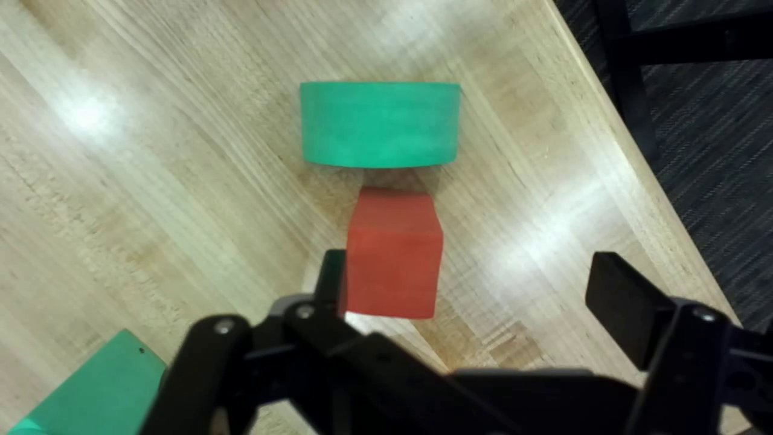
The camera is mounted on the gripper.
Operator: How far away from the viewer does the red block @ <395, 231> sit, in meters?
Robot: roughly 0.168 meters
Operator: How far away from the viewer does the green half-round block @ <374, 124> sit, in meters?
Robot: roughly 0.195 meters
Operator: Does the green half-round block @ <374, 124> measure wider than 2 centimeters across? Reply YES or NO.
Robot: YES
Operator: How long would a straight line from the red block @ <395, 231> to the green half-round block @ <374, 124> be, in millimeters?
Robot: roughly 54 millimeters
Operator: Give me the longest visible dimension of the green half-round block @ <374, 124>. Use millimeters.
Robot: roughly 75 millimeters
